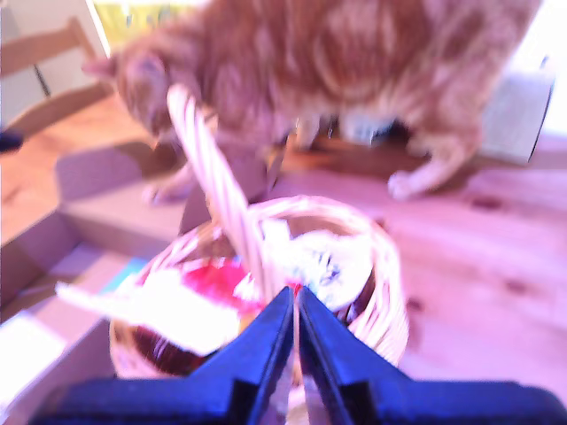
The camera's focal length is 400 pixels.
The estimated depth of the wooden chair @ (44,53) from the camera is 92.6 centimeters.
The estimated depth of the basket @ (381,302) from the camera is 26.8 centimeters.
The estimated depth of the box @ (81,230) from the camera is 52.6 centimeters.
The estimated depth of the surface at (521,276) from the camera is 42.3 centimeters.
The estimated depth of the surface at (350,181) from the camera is 59.6 centimeters.
